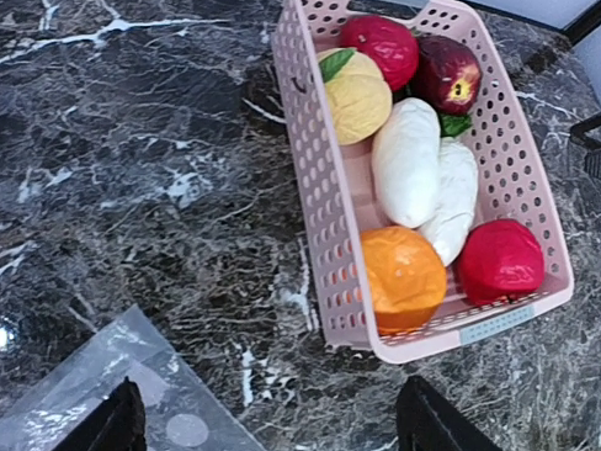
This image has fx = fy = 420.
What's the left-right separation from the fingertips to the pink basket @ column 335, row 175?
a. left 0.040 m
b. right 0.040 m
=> b. right 0.040 m
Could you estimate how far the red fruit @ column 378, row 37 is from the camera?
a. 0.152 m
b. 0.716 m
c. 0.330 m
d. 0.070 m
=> c. 0.330 m
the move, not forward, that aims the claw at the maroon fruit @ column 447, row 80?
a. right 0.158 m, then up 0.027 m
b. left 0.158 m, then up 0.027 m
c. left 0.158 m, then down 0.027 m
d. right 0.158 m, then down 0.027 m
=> a. right 0.158 m, then up 0.027 m
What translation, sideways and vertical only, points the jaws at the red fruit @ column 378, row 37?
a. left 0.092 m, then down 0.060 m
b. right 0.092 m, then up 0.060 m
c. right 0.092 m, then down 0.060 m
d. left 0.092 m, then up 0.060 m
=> b. right 0.092 m, then up 0.060 m
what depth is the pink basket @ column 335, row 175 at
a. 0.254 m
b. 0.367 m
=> a. 0.254 m
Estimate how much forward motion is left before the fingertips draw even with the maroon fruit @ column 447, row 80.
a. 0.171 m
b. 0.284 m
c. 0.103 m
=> b. 0.284 m
